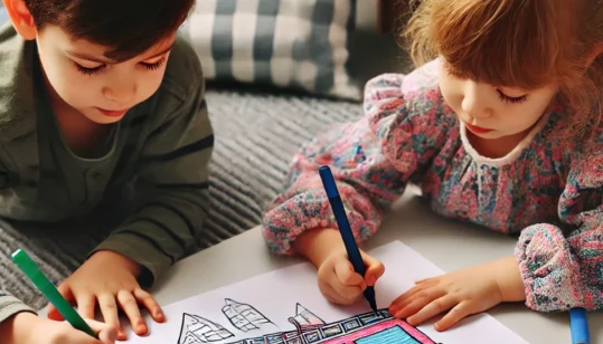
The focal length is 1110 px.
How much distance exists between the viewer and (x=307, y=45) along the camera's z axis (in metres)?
1.46

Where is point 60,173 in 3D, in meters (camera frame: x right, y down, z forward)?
(-0.22, 0.00, 1.04)

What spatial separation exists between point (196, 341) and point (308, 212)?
17 centimetres

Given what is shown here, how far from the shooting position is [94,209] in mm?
1172

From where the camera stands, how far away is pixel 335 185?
87 cm

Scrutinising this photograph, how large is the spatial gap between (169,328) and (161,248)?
0.12 m

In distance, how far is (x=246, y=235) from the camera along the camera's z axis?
1022 mm

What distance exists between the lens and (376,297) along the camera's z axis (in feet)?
3.03

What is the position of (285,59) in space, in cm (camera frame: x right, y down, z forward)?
(-2, -15, 146)

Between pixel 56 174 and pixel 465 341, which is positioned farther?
pixel 56 174

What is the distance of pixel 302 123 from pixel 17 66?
52cm

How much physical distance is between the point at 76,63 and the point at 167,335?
0.74 ft

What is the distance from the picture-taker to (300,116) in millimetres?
1423

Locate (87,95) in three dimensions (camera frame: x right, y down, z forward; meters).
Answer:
(-0.17, -0.06, 0.87)

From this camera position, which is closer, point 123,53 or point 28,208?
point 123,53

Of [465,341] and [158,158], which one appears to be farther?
[158,158]

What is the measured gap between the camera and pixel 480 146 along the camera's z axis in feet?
3.31

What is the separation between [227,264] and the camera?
0.98 m

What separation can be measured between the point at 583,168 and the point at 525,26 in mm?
171

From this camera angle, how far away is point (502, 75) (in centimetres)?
84

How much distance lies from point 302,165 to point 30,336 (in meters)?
0.35
